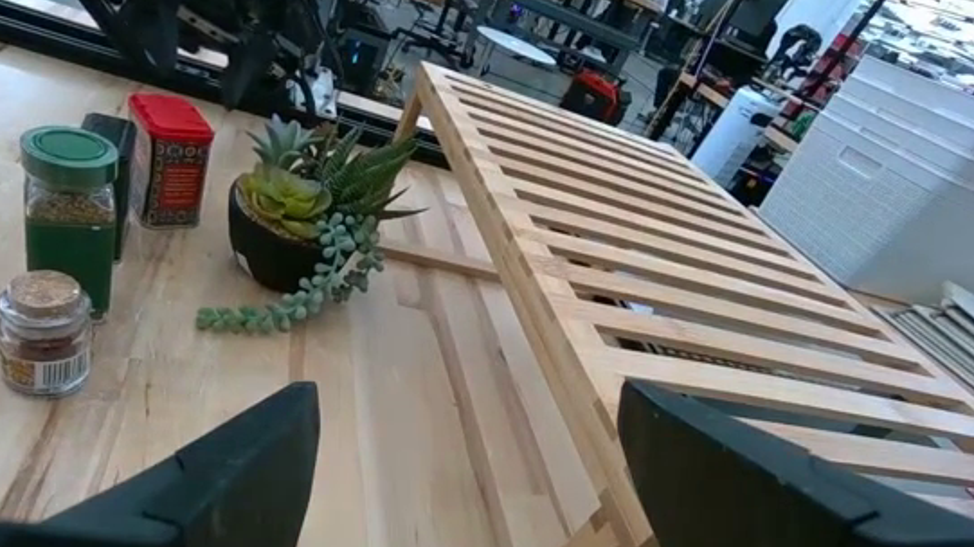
If the gripper visits the jar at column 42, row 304 and then comes home, is the outward part of the trip rightward as seen from the wrist camera?
No
To tap the potted green plant on the edge nearest to the gripper, which edge should the gripper aim for, right or left as seen by the camera?
Right
Is a small rightward camera yaw a good way to centre the jar?
No
From the wrist camera's view, if the gripper slides left, is it moving toward or away from the potted green plant?
Toward
In standard image coordinates, where y grows downward, which of the potted green plant or the jar has the smaller y value?
The potted green plant
Going from the top of the image toward the bottom, which do you get to later: the potted green plant or the jar?
The jar
